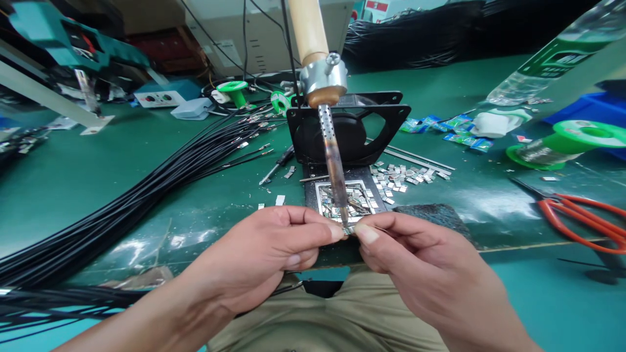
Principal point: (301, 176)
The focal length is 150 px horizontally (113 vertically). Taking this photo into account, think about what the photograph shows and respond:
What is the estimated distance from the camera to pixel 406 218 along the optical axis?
13.7 cm

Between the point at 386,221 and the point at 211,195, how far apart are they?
9.85 inches

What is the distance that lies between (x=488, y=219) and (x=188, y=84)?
0.739 meters

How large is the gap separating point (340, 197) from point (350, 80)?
58.8 cm

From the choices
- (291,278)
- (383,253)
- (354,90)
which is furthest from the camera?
(354,90)

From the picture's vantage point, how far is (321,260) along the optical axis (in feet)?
0.583

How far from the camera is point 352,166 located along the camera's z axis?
249mm

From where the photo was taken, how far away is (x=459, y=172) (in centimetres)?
23.9

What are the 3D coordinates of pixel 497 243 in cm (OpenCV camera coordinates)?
(22.5, 10.2, 17.6)

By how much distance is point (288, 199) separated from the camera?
9.10 inches

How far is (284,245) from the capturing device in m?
0.111

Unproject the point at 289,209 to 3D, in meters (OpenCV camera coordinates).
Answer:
(-0.011, 0.047, 0.163)

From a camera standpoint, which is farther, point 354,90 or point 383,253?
point 354,90

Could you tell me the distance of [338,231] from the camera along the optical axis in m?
0.136

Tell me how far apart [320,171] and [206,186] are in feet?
0.644

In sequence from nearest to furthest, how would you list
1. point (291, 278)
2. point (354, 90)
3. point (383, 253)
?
1. point (383, 253)
2. point (291, 278)
3. point (354, 90)

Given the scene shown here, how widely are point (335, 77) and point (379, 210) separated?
19.0cm

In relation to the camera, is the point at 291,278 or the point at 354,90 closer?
the point at 291,278

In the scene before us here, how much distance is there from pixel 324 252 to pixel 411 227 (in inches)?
4.12

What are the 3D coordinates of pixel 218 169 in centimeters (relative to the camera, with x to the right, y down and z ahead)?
(-15.2, -1.8, 28.3)

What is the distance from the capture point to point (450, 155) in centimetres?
26.4

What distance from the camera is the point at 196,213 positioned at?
23.3 cm
